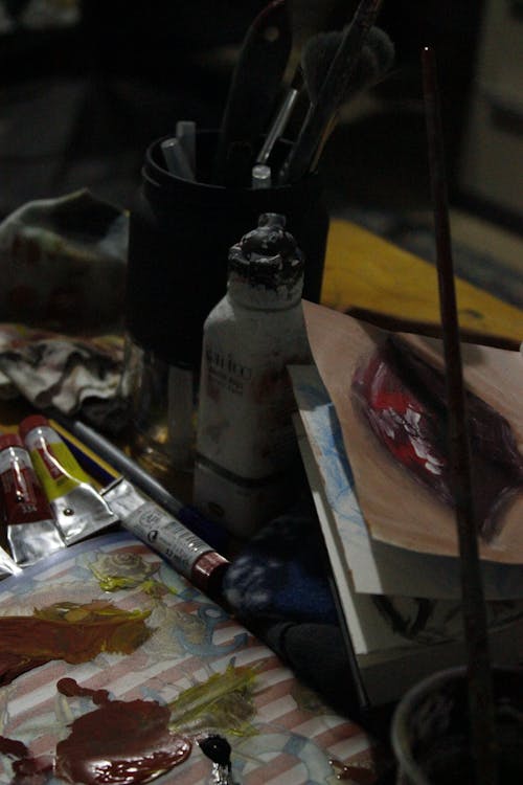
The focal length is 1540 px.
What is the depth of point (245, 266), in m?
0.656
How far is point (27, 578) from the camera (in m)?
0.672
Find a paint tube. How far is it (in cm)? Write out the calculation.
Pixel: (65, 483)
Edges: (27, 417), (93, 533)
Size in pixels = √((93 - 27)² + (533 - 417)²) = 133 px
Actual size ≈ 6.3 cm
Distance = focal length × actual size / size in pixels = 1540 × 6.3 / 133 = 72.9 cm
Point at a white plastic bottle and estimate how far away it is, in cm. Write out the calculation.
Pixel: (250, 383)
Edges: (234, 534), (269, 214)
Size in pixels = √((269 - 234)² + (534 - 214)²) = 322 px
Actual size ≈ 14.2 cm
Distance = focal length × actual size / size in pixels = 1540 × 14.2 / 322 = 67.9 cm
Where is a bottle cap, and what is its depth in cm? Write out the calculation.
Pixel: (268, 253)
Edges: (244, 234), (297, 279)
Size in pixels = √((297 - 244)² + (279 - 234)²) = 70 px
Actual size ≈ 3.0 cm
Distance = focal length × actual size / size in pixels = 1540 × 3.0 / 70 = 66.0 cm
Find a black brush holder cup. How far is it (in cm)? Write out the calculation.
Pixel: (203, 246)
Edges: (126, 319), (287, 150)
Size in pixels = √((287 - 126)² + (319 - 150)²) = 233 px
Actual size ≈ 10.7 cm
Distance = focal length × actual size / size in pixels = 1540 × 10.7 / 233 = 70.7 cm
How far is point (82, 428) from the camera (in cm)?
78.0
